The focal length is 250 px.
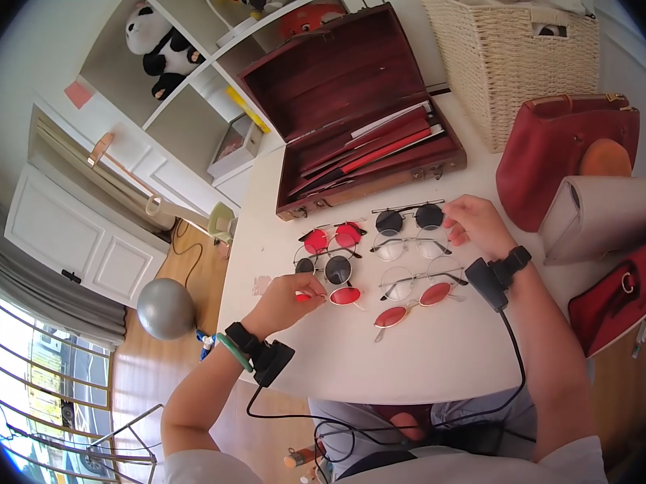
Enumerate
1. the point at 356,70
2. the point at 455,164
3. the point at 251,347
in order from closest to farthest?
the point at 251,347, the point at 455,164, the point at 356,70

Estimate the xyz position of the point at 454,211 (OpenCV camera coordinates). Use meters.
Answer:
(0.183, -0.042, 0.312)

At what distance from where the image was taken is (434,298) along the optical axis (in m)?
0.32

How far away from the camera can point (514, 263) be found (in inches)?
9.10

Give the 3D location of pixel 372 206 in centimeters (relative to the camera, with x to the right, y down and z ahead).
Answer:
(8.9, -6.3, 43.8)

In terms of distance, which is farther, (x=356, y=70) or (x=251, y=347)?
(x=356, y=70)

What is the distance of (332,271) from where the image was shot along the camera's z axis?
16.92 inches

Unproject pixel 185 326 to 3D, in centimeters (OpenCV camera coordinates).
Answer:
(-92.9, 57.6, 143.7)

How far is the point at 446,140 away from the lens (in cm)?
39.3

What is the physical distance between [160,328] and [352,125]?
1588mm

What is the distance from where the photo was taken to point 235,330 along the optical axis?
0.30m

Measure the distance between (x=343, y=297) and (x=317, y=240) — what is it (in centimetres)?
12.5

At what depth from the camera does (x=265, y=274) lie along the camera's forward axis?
50.8cm

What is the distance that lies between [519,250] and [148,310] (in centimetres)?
177.3

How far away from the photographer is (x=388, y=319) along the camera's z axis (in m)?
0.34

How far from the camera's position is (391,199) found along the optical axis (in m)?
0.42

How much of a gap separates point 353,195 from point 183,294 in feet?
4.84

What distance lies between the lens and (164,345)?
1724mm

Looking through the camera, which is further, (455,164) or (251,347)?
(455,164)

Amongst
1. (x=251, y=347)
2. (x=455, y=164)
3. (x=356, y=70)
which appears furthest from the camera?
(x=356, y=70)

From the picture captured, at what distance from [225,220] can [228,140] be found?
0.67 metres

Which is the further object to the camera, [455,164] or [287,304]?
[455,164]

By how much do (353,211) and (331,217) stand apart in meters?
0.05
